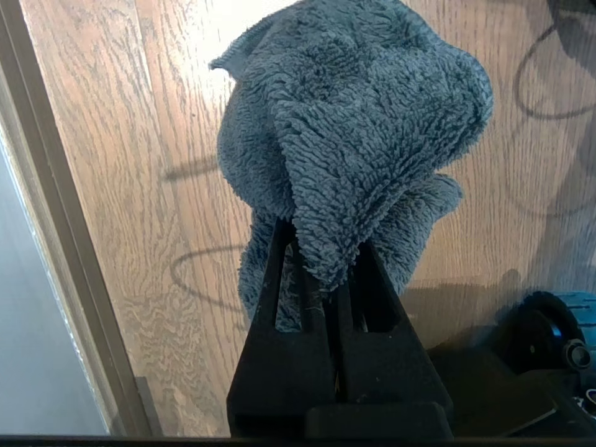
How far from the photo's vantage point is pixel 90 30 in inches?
16.25

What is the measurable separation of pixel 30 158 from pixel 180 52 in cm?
19.1

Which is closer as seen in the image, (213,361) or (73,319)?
(73,319)

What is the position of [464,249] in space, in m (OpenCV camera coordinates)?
(0.214, 0.033, 0.526)

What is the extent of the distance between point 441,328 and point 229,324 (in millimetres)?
300

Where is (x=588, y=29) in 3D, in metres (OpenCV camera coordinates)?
(0.299, -0.200, 0.426)

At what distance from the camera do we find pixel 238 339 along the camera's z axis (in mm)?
575

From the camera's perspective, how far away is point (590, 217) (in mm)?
509

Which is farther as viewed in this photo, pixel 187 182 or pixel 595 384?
pixel 187 182

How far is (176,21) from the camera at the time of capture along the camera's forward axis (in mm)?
413

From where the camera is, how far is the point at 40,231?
0.42m

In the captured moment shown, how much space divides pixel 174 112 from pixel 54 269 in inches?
8.75

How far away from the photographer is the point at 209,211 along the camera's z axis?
497mm

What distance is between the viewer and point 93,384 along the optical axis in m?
0.51

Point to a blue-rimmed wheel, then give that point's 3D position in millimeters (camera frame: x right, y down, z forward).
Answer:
(586, 336), at (307, 120, 435)

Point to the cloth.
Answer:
(350, 136)

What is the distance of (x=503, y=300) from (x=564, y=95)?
0.27 meters

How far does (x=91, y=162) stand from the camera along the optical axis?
467 mm
